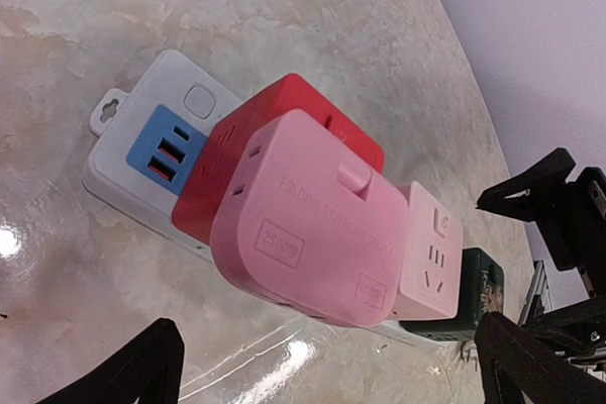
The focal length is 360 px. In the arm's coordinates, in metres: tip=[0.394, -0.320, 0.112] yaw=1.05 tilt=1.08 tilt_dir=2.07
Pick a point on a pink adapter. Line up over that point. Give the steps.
Pink adapter: at (309, 224)
Spot straight below the gripper: (188, 320)
Gap right in the image: about -0.005 m, after correcting for the viewing angle (in raw pixels, the point is right of the landing spot)
Gap up in the image: about 0.034 m
Image right, in the arm's axes = (cos(yaw), sin(yaw)) = (cos(1.05), sin(1.05)) = (0.498, 0.867)
Image up, in the arm's axes = (-sin(yaw), cos(yaw)) = (-0.867, 0.498)
Move = gap right * image right + gap up * image up = -0.005 * (0.498, 0.867) + 0.034 * (-0.867, 0.498) = (-0.032, 0.013) m
New position = tip + move = (0.394, -0.320) + (-0.032, 0.013) = (0.362, -0.307) m
Length of the move = sqrt((-0.032)^2 + 0.013^2) = 0.035 m
Lined up already (within 0.02 m)? 0.035 >= 0.02, so no
